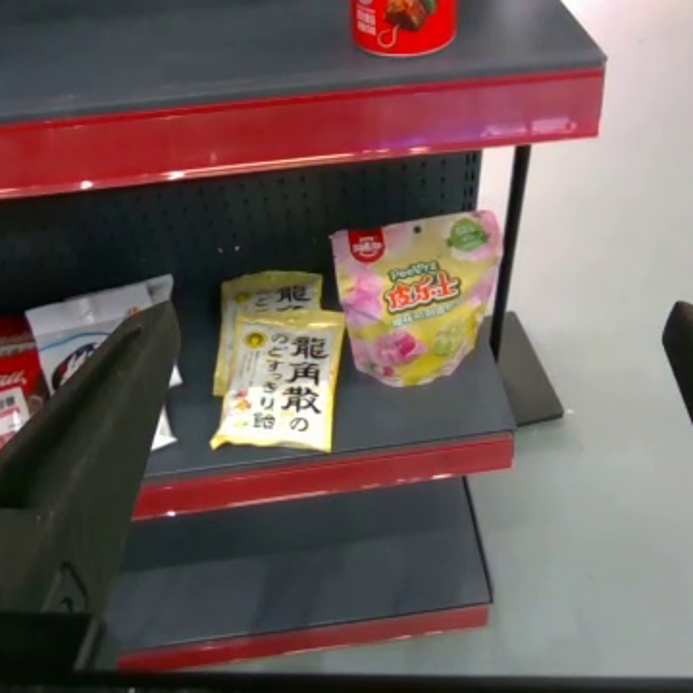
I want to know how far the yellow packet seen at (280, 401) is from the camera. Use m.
0.713 m
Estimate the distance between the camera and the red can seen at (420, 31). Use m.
0.377 m
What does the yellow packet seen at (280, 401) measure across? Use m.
0.121 m
